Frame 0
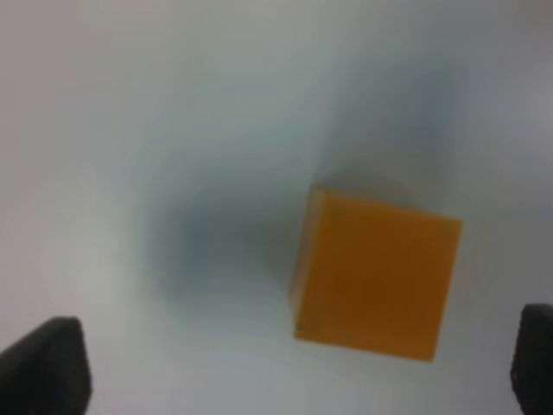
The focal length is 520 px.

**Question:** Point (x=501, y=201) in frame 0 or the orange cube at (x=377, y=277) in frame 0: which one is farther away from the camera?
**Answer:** point (x=501, y=201) in frame 0

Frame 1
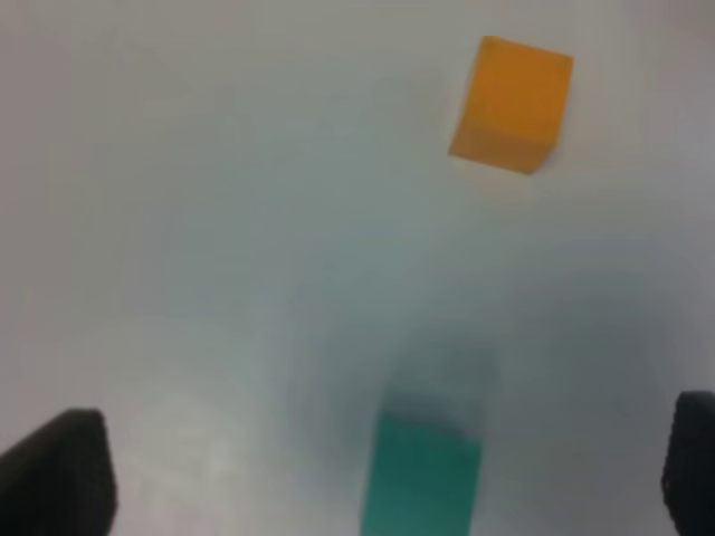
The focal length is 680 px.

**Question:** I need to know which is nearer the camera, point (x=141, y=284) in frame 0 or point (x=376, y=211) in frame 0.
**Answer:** point (x=376, y=211) in frame 0

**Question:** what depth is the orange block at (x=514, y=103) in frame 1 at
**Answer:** 28.4 centimeters

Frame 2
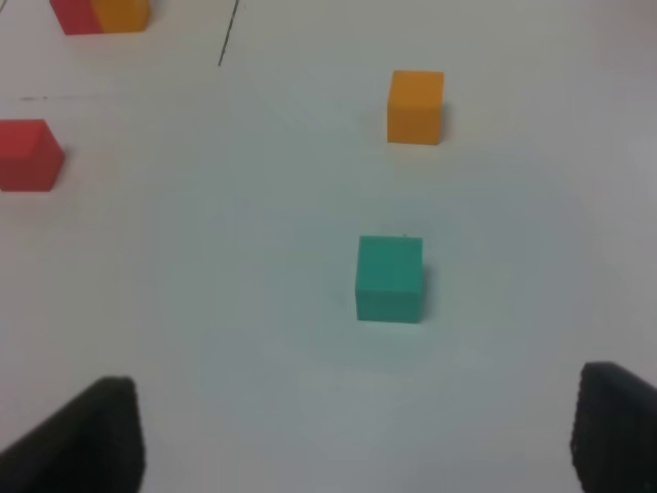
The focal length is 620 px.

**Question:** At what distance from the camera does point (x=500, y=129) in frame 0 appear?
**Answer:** 18.6 centimeters

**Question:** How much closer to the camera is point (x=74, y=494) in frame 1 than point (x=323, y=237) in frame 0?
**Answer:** 3.6 centimeters

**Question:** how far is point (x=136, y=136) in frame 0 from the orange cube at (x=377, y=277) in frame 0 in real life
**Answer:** 9.7 centimeters

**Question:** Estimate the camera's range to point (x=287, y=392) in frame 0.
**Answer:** 19.2 centimeters

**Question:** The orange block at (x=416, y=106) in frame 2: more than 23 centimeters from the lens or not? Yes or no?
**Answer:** yes

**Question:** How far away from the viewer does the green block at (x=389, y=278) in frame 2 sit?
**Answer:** 38.8 centimeters

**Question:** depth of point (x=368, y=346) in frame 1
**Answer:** 30.6 centimeters

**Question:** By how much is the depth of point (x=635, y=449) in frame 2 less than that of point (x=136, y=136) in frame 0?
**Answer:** 8.7 centimeters

